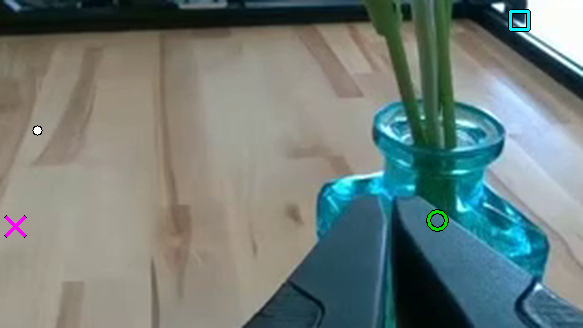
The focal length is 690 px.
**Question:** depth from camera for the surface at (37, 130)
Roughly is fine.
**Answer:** The surface at (37, 130) sits about 0.52 m away.

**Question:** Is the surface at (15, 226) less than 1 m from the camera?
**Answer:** yes

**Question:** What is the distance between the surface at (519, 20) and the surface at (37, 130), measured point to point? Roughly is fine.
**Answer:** Best guess: 0.53 m.

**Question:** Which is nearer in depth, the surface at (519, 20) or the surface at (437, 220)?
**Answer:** the surface at (437, 220)

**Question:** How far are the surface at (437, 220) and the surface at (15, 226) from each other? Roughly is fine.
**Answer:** It comes to 0.36 m.

